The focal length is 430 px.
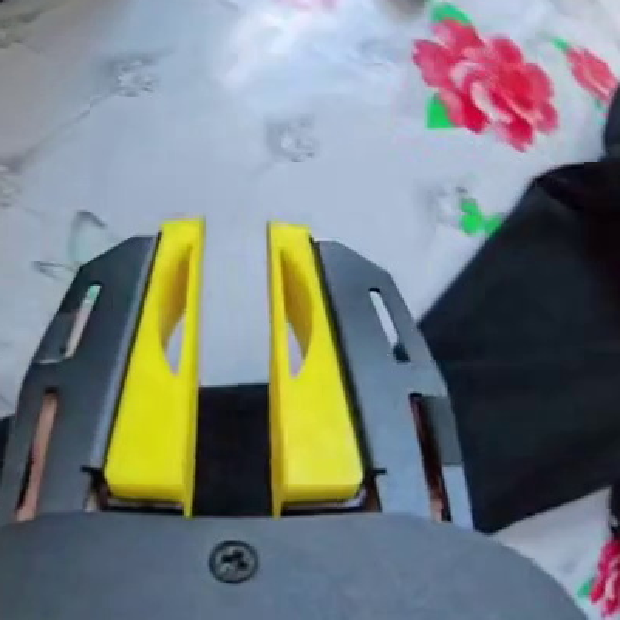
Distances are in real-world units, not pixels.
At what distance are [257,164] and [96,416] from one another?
0.218 metres

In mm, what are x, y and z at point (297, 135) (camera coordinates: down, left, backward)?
(-113, 6, -269)

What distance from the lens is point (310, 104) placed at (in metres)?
0.278

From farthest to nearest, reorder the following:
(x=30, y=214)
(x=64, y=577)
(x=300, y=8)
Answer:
(x=300, y=8)
(x=30, y=214)
(x=64, y=577)

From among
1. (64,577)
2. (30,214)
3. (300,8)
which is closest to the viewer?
(64,577)

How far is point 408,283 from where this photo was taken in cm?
26.5

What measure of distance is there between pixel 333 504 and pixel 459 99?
0.331 metres

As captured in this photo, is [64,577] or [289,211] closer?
[64,577]

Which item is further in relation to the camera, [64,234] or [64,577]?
[64,234]

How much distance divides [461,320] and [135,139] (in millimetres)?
229

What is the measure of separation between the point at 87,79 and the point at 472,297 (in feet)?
0.960

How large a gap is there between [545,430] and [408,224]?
151 millimetres

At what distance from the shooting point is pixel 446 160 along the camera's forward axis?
0.293 metres

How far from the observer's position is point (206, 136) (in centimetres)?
25.4

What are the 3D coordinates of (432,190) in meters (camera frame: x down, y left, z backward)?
(-0.078, -0.084, -0.284)

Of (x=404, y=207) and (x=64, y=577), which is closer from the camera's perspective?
(x=64, y=577)

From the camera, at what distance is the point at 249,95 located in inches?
10.57

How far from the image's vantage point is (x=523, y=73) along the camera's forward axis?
339mm

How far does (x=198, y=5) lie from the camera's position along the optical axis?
278mm

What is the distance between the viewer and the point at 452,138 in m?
0.300

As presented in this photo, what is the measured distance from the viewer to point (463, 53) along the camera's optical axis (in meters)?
0.327

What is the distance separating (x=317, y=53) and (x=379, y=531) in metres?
0.321

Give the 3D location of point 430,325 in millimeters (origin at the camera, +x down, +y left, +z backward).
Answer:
(10, -71, -255)
